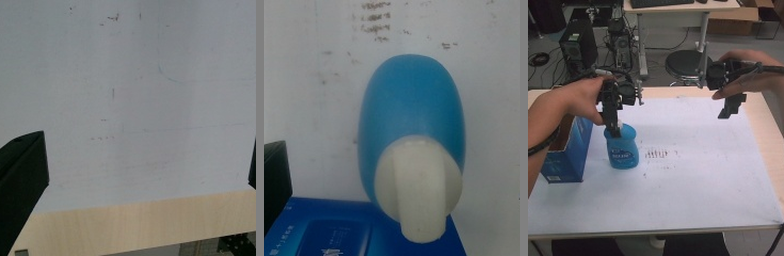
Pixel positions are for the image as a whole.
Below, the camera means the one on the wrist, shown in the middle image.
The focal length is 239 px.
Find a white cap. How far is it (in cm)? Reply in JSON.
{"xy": [419, 186], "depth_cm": 8.0}
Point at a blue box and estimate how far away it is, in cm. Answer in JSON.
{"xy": [361, 233], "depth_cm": 24.1}
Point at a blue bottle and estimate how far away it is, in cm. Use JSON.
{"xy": [413, 118], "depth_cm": 10.0}
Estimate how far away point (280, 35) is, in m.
0.25
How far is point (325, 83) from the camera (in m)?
0.27
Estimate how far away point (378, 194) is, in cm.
9.1
